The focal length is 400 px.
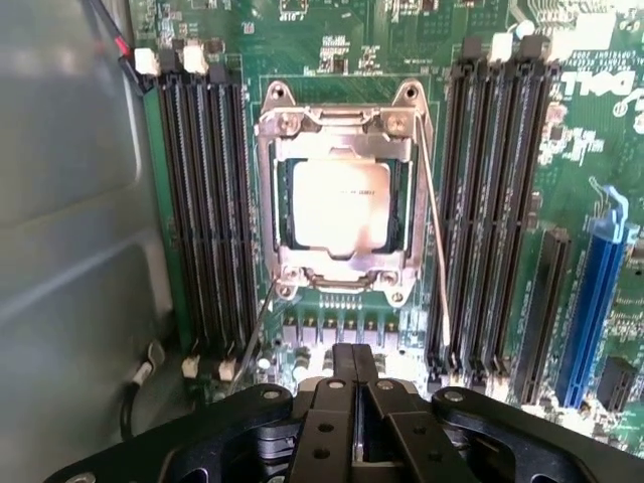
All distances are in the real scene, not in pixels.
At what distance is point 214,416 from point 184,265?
0.400ft

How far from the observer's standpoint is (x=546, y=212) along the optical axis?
0.571 ft

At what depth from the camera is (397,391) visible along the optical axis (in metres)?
0.107

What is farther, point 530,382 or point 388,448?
point 530,382

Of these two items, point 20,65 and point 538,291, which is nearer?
point 20,65

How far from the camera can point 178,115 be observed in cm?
17.9

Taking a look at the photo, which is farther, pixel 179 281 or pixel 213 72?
pixel 179 281

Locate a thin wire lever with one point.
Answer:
[442,267]

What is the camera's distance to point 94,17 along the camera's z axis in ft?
0.492

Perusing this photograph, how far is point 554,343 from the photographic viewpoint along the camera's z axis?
0.195m

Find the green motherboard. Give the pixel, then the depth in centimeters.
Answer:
[333, 40], 16.1 centimeters

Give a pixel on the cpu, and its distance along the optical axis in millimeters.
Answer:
(337, 206), 176 millimeters

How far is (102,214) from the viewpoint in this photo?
6.30 inches

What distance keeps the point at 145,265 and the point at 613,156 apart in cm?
21.7

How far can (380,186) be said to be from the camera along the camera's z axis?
17.1 centimetres

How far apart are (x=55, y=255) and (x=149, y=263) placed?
0.064 m

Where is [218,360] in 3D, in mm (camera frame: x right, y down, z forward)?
(-55, 61, 211)

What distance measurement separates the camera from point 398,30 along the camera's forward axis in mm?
156

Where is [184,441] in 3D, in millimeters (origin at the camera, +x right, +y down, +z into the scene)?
(-29, 41, 82)

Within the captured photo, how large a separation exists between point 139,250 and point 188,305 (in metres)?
0.040
